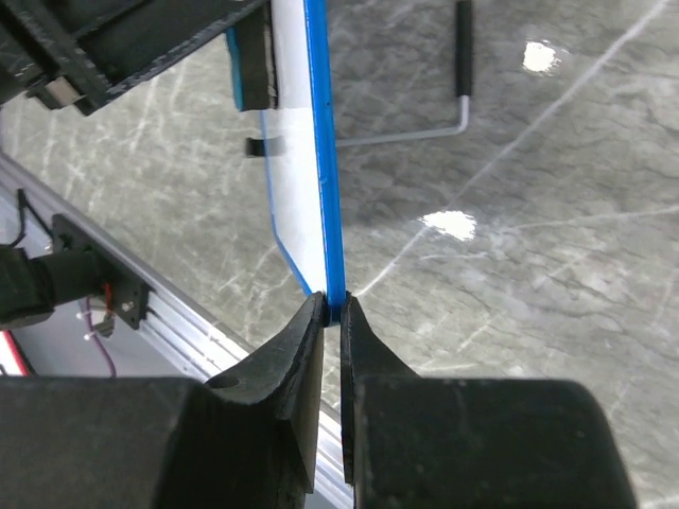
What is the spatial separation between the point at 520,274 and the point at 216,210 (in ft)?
0.893

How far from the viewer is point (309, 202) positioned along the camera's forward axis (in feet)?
0.486

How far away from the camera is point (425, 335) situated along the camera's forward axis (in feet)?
1.003

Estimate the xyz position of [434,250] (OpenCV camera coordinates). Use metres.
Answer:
(0.059, -0.001, 0.286)

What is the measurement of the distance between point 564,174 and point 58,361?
2.492 feet

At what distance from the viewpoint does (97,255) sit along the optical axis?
1.667 ft

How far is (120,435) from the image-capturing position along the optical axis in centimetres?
3.0

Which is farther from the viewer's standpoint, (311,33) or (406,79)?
(406,79)

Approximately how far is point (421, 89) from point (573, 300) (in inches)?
6.30

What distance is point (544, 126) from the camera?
0.767 feet

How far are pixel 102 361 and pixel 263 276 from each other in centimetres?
36.2

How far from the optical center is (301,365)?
0.277 feet

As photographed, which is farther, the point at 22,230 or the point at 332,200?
the point at 22,230

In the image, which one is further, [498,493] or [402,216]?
[402,216]

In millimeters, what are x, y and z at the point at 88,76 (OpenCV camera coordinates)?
(-99, -67, 157)

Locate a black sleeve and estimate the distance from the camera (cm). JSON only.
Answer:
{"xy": [462, 54], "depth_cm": 24.6}

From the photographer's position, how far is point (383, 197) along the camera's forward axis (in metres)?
0.297

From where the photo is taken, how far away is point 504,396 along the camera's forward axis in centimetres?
3.2
